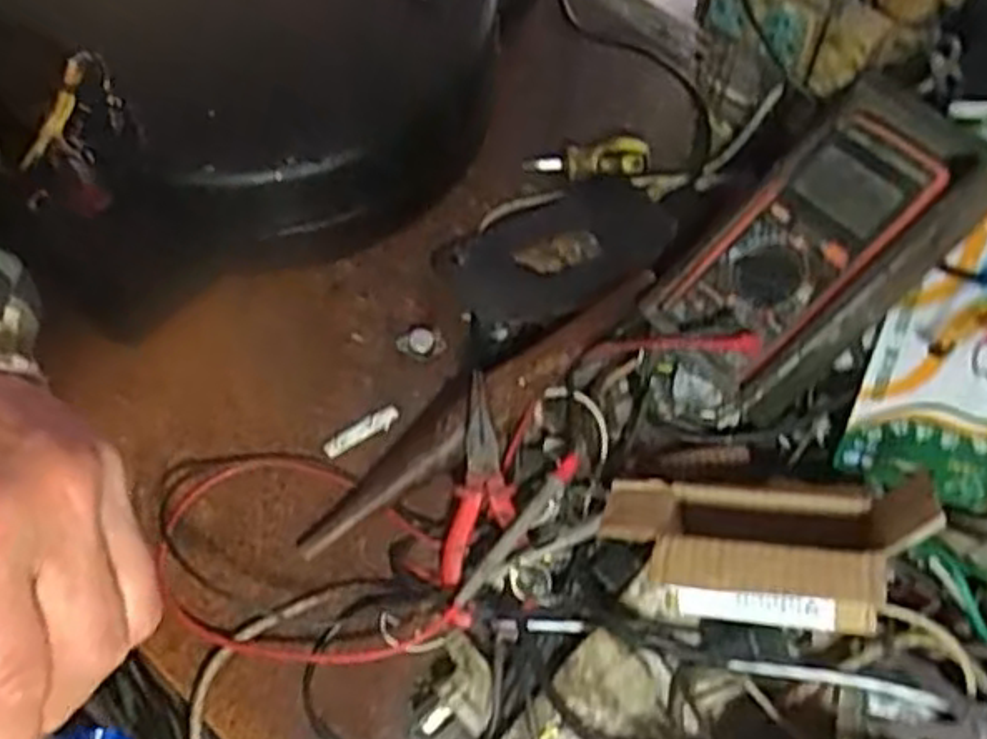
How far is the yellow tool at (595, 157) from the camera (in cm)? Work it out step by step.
Edge pixels: (524, 164), (649, 161)
True span across the line of sight ≈ 9.0 cm
Apparent span = √((649 - 524)² + (164 - 161)²) = 125 px
Focal length ≈ 1000 px
Distance from the camera = focal length · true span / apparent span = 1000 · 9.0 / 125 = 72.0 cm
